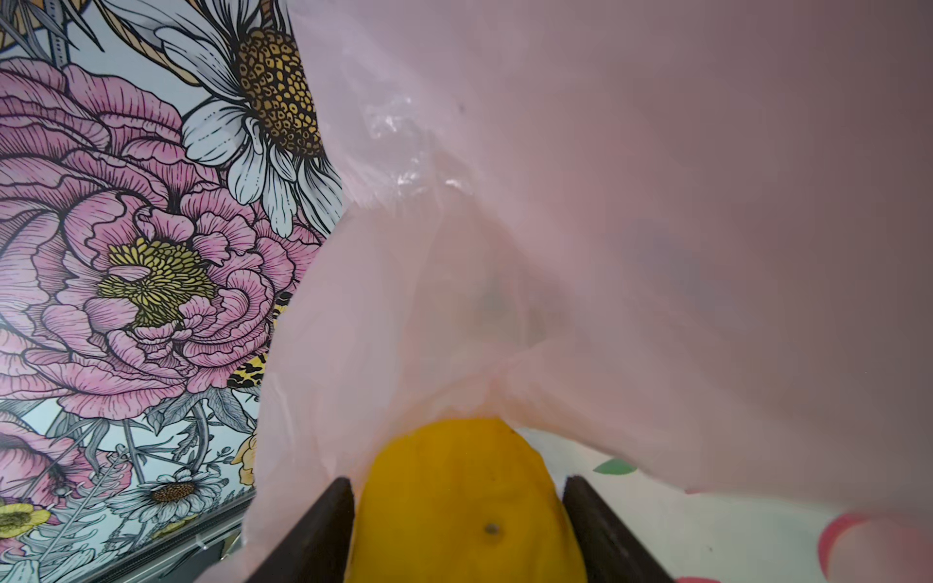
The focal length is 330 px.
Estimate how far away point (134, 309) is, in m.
0.343
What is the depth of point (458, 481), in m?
0.077
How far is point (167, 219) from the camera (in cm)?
32.1
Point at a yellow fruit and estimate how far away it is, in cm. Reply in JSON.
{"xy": [465, 516], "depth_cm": 7.4}
